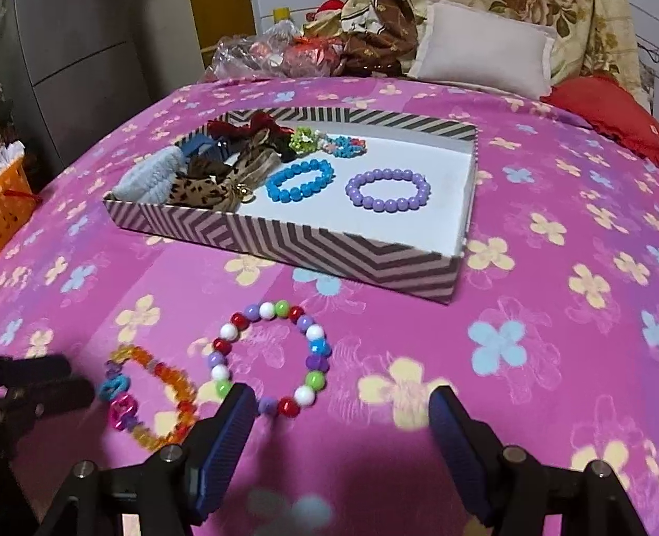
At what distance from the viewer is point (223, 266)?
0.720ft

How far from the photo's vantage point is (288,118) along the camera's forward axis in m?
0.376

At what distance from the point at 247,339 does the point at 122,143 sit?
26.12 inches

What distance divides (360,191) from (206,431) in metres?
0.226

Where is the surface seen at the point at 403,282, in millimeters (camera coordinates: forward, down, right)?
(176, 8, 41)

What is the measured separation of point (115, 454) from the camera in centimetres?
12.3

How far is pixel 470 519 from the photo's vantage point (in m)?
0.092

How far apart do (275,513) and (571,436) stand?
0.146m

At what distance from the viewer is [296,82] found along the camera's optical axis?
67.6 cm

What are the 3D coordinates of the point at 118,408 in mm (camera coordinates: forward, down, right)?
(140, 75, -122)

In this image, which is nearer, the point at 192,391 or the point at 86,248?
the point at 192,391

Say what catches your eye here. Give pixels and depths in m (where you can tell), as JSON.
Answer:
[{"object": "striped tray", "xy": [333, 252], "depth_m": 0.182}, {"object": "purple bead bracelet", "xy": [387, 190]}, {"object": "blue bead bracelet", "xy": [300, 180]}, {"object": "red cushion", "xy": [614, 117]}, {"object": "multicolour round-bead bracelet", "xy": [270, 359]}, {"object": "pillow", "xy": [484, 49], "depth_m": 0.663}]

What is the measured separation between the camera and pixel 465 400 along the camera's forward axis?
0.436 ft

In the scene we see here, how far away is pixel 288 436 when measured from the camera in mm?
130

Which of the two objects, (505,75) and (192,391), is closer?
(192,391)

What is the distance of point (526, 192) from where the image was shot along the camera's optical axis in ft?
0.852

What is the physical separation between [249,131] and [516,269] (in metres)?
0.311
